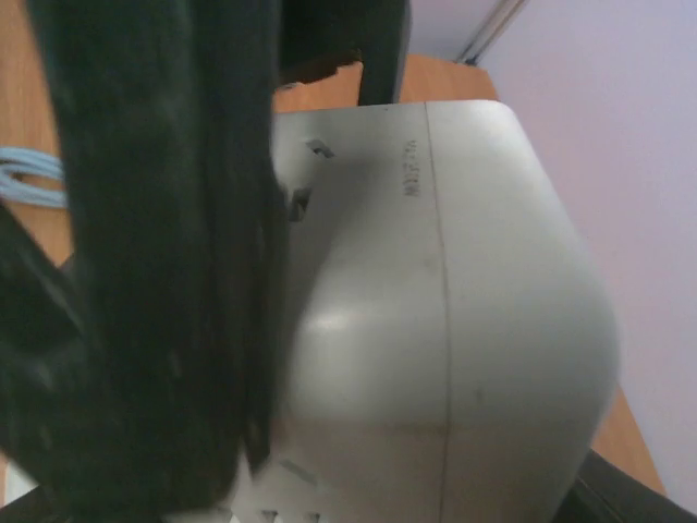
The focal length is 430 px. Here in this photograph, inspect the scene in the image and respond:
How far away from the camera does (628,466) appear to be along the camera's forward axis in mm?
502

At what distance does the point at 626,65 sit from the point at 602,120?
68 mm

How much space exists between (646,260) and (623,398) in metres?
0.179

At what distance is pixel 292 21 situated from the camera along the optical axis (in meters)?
0.119

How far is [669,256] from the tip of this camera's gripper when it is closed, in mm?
557

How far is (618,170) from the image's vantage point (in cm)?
55.1

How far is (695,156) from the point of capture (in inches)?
18.58

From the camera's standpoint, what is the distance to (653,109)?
509 millimetres

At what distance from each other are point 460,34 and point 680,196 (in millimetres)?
443

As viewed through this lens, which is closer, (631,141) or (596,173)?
(631,141)

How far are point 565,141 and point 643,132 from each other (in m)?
0.109

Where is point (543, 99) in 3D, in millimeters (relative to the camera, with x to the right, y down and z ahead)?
(305, -244, 652)

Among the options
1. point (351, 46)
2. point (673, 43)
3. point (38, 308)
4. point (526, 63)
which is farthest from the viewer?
point (526, 63)

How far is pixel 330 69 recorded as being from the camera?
0.416ft

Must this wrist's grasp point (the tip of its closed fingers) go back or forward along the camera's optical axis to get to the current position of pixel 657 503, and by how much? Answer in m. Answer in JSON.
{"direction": "back", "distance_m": 0.046}

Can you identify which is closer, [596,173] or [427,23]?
[596,173]

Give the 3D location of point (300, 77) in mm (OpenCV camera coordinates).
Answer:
(-14, -55, 130)

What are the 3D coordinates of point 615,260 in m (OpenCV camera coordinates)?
(0.356, 0.003, 0.558)

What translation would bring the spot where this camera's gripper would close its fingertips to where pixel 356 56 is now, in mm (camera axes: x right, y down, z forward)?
(3, -91, 25)

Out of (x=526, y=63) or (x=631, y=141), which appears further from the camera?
(x=526, y=63)

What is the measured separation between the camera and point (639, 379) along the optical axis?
1.759ft

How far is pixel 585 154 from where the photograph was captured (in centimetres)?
59.3

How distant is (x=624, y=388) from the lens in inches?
21.80

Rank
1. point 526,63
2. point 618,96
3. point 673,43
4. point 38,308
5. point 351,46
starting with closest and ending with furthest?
1. point 38,308
2. point 351,46
3. point 673,43
4. point 618,96
5. point 526,63

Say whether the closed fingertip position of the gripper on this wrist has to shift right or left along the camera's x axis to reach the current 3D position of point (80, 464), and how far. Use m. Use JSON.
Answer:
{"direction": "left", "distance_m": 0.026}

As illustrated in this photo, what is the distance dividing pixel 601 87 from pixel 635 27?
0.239ft

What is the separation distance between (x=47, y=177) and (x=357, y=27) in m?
0.370
